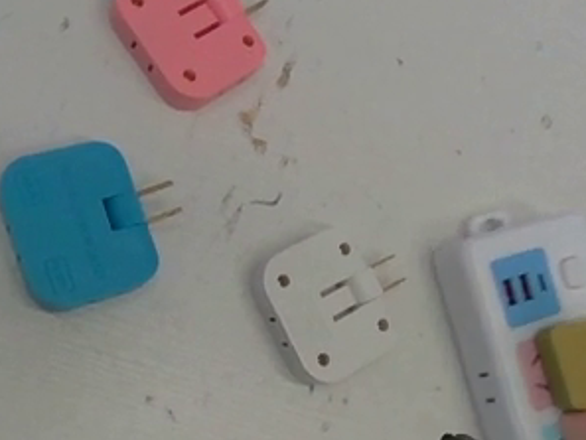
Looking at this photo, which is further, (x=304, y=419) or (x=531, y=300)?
(x=531, y=300)

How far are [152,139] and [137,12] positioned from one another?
0.055m

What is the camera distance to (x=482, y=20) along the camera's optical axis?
17.95 inches

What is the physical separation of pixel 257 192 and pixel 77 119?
8.8cm

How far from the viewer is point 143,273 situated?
32.0cm

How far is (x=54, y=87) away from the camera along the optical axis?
1.122ft

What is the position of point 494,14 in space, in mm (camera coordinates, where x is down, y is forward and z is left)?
(-115, 461, -114)

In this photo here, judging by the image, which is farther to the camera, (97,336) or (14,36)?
(14,36)

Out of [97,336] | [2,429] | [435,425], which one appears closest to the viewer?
[2,429]

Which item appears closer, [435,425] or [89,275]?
[89,275]

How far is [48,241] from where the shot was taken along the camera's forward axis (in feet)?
1.008

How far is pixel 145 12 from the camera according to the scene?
13.85 inches

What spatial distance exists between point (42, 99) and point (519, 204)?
0.256 meters

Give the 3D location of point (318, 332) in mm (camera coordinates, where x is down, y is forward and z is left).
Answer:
(52, 351, -11)

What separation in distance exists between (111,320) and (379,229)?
0.144 meters

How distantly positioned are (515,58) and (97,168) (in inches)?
10.16

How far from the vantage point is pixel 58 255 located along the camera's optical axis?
0.307 meters

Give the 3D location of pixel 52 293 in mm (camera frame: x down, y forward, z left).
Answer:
(29, 303, 97)

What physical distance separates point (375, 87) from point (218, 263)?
13.2 cm

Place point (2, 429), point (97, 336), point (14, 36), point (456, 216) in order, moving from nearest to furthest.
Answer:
point (2, 429), point (97, 336), point (14, 36), point (456, 216)

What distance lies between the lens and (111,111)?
35.0 cm

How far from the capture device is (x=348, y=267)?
365 millimetres

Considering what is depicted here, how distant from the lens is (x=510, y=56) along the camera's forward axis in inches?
18.04
